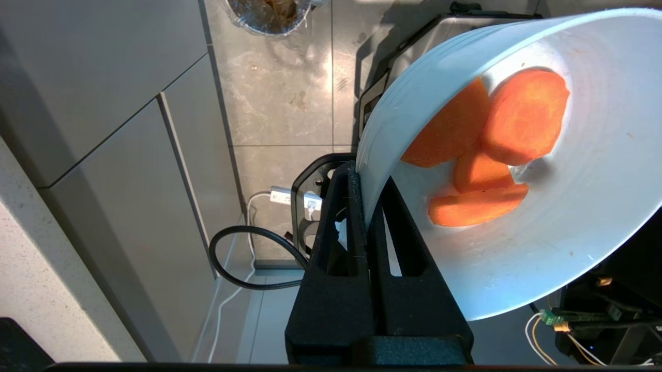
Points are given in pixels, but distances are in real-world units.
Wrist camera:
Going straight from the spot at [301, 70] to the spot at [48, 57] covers 75.0 centimetres.
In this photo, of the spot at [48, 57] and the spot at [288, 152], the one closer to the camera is the spot at [48, 57].
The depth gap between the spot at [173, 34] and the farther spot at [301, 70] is 33.6 centimetres.
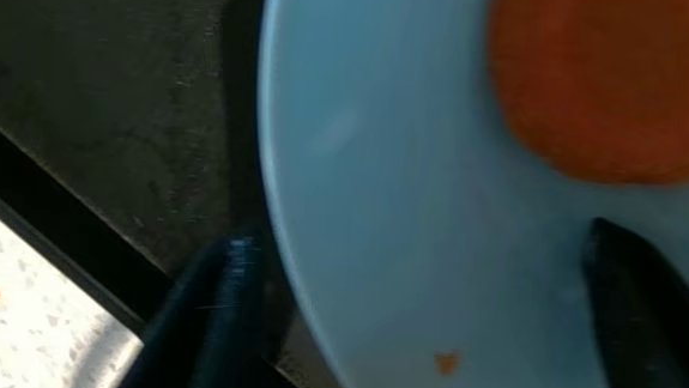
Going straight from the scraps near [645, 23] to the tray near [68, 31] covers 10.5 centimetres.
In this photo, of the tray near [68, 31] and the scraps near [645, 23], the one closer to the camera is the scraps.
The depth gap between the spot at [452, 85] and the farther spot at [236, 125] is 3.9 centimetres.
